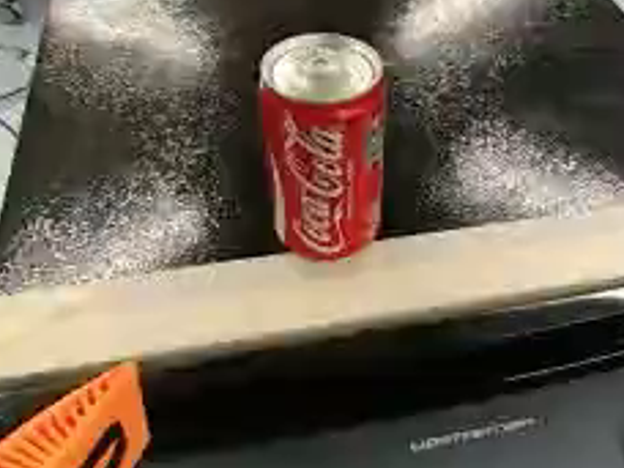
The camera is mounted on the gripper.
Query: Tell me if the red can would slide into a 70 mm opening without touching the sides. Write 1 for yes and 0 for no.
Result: 1
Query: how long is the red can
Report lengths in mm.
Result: 112 mm
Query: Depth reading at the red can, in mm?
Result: 302 mm
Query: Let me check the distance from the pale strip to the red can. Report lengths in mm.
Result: 75 mm
